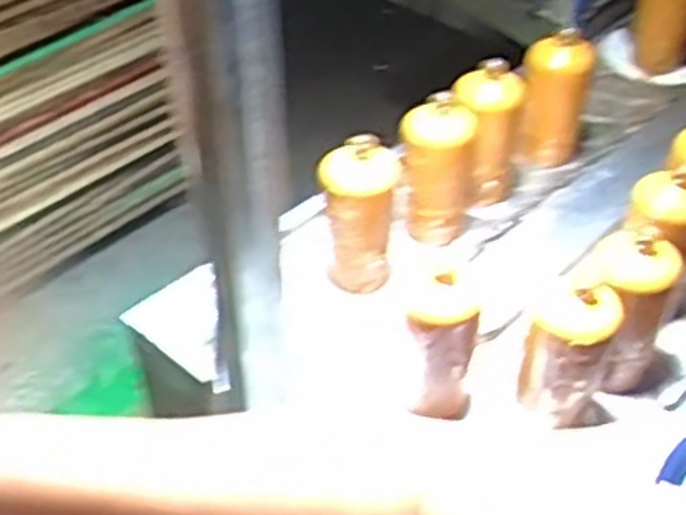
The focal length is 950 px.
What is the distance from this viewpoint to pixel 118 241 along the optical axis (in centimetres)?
194.4

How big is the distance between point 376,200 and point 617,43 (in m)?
0.68

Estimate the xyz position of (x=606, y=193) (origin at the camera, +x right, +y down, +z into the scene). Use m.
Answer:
(0.343, -0.084, 1.241)

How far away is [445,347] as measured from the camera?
97.5 cm

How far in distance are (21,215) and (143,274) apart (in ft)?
0.91

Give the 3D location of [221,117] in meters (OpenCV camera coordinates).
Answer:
(-0.081, -0.094, 0.637)

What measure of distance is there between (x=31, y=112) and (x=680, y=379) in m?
1.26

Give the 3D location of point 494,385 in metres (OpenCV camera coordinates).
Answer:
(0.181, 0.153, 1.140)

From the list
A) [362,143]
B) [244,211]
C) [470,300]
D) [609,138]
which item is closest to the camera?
[244,211]

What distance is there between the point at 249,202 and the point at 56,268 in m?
1.30

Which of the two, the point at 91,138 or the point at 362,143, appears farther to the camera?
the point at 91,138

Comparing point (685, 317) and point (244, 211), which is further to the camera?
point (685, 317)

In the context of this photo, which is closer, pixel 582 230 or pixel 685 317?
pixel 685 317

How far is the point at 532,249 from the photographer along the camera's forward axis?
116.6cm

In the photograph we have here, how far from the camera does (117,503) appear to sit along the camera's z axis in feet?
1.21

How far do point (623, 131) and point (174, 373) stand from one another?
73.0 cm

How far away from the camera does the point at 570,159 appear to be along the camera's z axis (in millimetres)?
1291

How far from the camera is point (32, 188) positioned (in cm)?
181.5

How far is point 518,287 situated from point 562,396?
0.22m

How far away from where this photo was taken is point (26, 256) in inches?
72.77

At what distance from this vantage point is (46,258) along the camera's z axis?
6.150 ft

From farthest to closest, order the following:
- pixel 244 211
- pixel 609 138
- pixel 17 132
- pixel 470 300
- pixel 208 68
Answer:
1. pixel 17 132
2. pixel 609 138
3. pixel 470 300
4. pixel 244 211
5. pixel 208 68

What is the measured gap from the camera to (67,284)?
1904 millimetres
